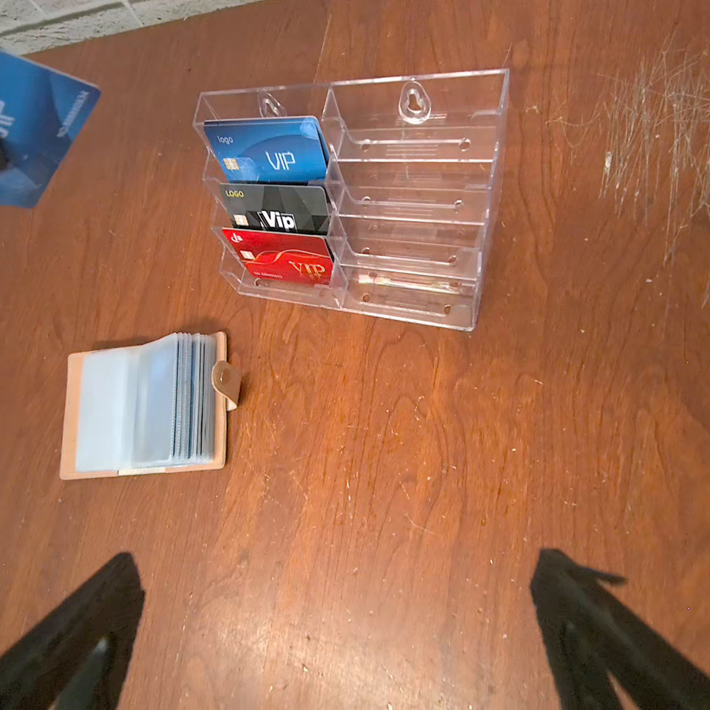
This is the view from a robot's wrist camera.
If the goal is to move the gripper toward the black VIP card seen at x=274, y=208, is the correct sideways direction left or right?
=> Left.
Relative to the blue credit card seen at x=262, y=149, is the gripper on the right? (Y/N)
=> Y.
